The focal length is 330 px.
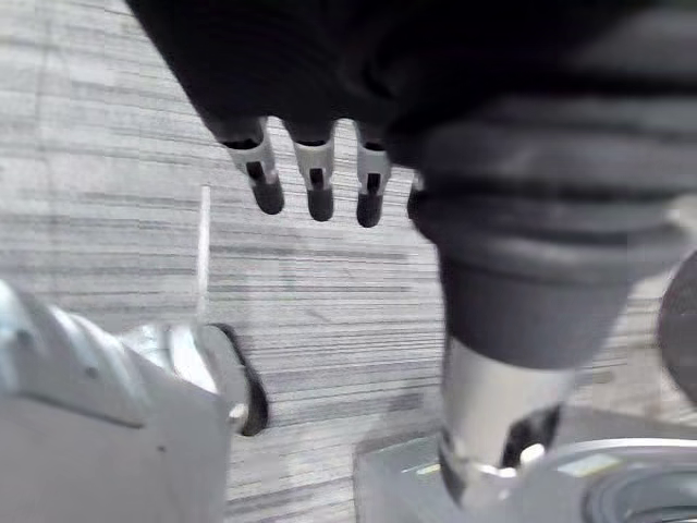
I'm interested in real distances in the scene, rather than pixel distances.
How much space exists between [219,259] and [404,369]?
0.408m

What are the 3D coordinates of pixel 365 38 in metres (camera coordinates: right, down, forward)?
(0.001, -0.032, 0.046)

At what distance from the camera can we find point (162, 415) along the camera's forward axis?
16.9cm

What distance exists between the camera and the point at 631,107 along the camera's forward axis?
0.122 feet

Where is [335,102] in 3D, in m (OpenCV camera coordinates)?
(-0.004, -0.031, 0.060)

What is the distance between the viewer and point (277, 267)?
606 millimetres

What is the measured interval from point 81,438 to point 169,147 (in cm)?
57.6

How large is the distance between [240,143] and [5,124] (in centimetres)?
63.7

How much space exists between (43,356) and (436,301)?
66.4 cm

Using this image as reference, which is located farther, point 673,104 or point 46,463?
point 46,463

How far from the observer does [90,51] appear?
0.554 m

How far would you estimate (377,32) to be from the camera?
0.045m

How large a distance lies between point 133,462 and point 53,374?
0.053 meters

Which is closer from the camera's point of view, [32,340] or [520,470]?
[520,470]

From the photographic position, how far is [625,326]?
3.004ft

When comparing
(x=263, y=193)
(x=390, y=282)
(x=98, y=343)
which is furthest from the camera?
(x=390, y=282)

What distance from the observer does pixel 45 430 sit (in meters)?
0.108

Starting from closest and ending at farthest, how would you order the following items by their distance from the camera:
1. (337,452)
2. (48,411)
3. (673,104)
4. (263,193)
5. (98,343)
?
(673,104) → (48,411) → (98,343) → (263,193) → (337,452)

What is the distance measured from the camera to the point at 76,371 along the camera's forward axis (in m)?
0.127

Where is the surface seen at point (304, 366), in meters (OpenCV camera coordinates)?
(-0.095, 0.169, 0.595)

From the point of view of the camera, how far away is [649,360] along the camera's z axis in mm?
929

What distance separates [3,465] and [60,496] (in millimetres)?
21

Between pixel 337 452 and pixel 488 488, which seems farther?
pixel 337 452
